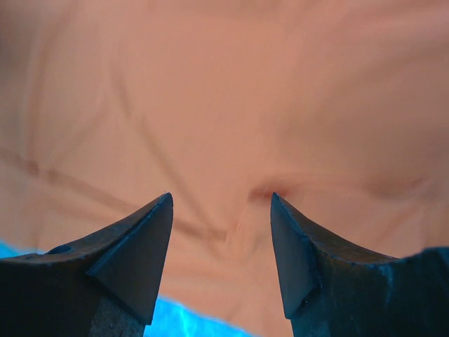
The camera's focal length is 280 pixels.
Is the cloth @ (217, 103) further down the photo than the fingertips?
no
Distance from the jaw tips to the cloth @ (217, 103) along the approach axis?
approximately 5 inches
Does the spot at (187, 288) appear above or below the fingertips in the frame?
below
